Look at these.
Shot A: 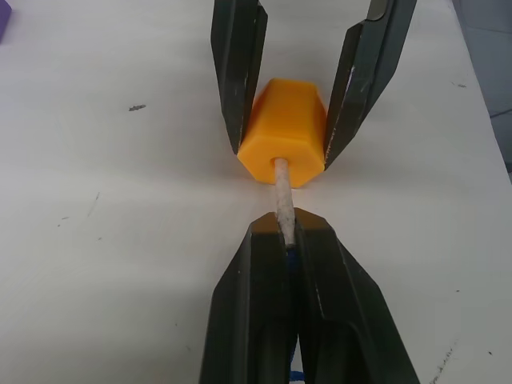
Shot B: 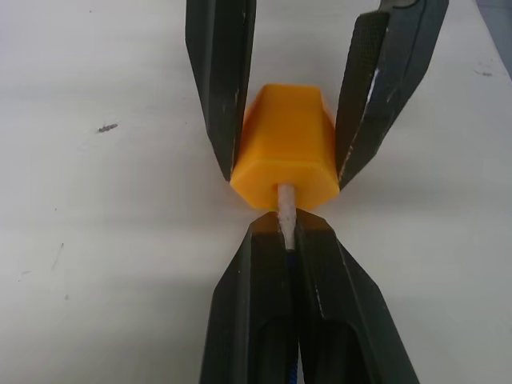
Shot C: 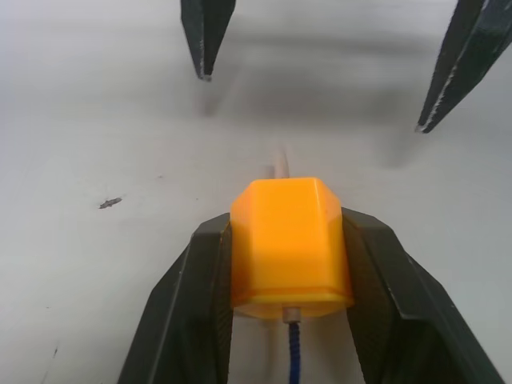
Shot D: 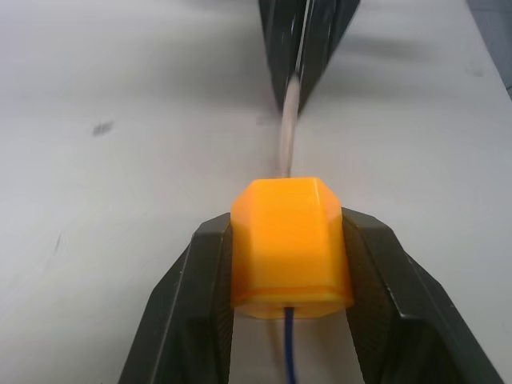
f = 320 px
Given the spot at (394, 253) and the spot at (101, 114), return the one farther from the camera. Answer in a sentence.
The spot at (101, 114) is the farther one.
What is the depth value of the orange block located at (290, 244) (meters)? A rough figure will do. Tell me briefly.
0.08 meters or so.
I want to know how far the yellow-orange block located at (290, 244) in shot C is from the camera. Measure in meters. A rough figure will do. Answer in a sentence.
The camera is 0.08 meters from the yellow-orange block located at (290, 244) in shot C.
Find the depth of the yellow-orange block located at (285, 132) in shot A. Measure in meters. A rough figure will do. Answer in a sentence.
The yellow-orange block located at (285, 132) in shot A sits about 0.11 meters away.
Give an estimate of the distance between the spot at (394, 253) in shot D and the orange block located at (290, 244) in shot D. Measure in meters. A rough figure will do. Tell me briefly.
Straight line: 0.02 meters.
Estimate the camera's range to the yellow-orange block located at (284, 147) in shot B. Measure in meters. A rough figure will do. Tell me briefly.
Looks like 0.09 meters.
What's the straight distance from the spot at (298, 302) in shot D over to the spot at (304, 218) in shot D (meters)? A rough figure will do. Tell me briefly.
approx 0.02 meters
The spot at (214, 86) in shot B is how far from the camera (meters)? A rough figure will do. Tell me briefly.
Maybe 0.08 meters.
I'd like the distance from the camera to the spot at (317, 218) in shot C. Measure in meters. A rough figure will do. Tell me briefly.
0.08 meters from the camera.
